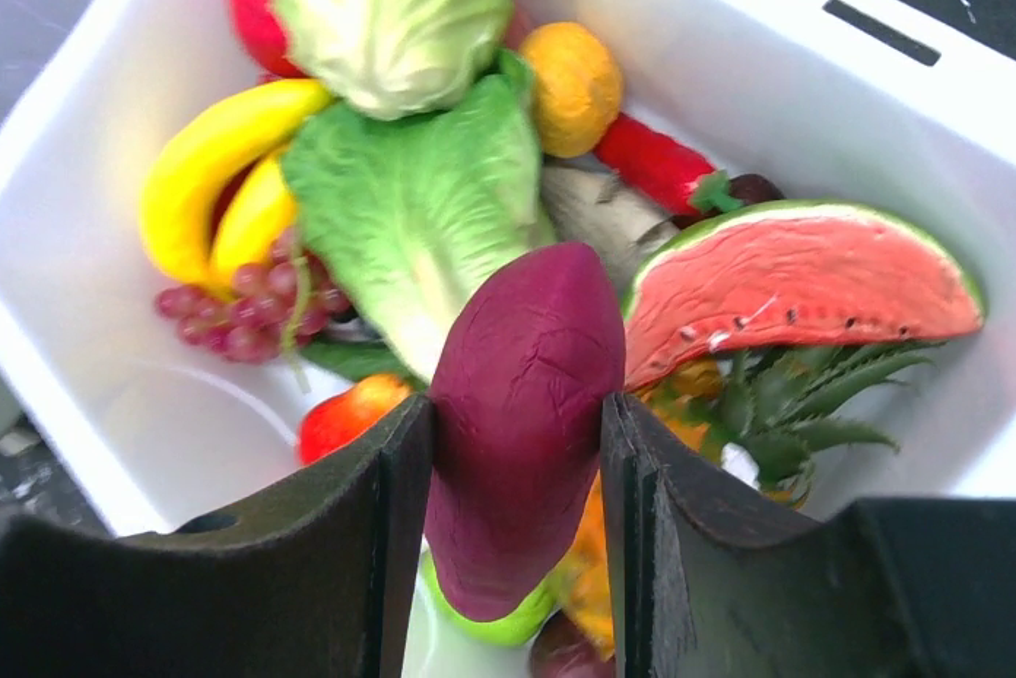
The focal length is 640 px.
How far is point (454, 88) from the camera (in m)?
0.270
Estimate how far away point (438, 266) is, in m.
0.276
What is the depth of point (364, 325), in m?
0.370
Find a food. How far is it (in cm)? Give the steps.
Pixel: (577, 101)
Opposite edges: (561, 22), (589, 149)
Size in pixels = √((589 - 561)² + (149 - 22)²) = 130 px
Physical size ≈ 6.0 cm
Depth = focal length · physical size / size in pixels = 640 · 6.0 / 130 = 29.5 cm
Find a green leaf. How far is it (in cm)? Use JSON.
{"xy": [413, 187], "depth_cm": 27.6}
